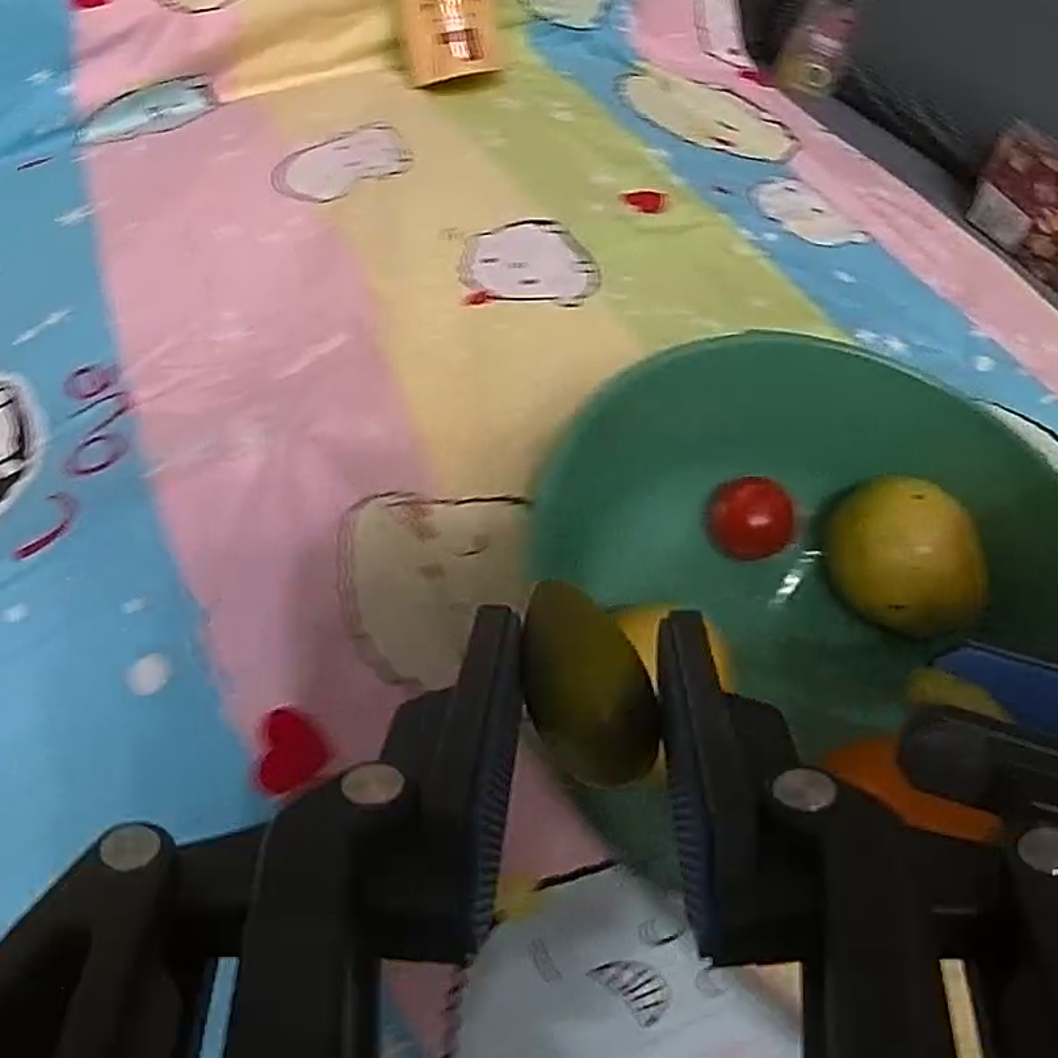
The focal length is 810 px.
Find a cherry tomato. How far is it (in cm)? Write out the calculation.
Location: (750, 515)
Opposite edges: (706, 518), (797, 518)
Span in the image = 797 - 706 = 91 px
Physical span ≈ 3.5 cm
Distance from the camera = focal length × physical span / span in the image = 810 × 3.5 / 91 = 31.2 cm
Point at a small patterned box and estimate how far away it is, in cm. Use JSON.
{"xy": [1048, 206], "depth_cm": 56.2}
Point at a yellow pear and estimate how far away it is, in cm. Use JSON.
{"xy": [906, 555], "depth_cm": 26.7}
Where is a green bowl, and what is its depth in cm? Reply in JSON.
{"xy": [1048, 488], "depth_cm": 26.4}
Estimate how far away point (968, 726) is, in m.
0.123
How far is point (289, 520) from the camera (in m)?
0.253
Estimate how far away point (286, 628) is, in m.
0.238
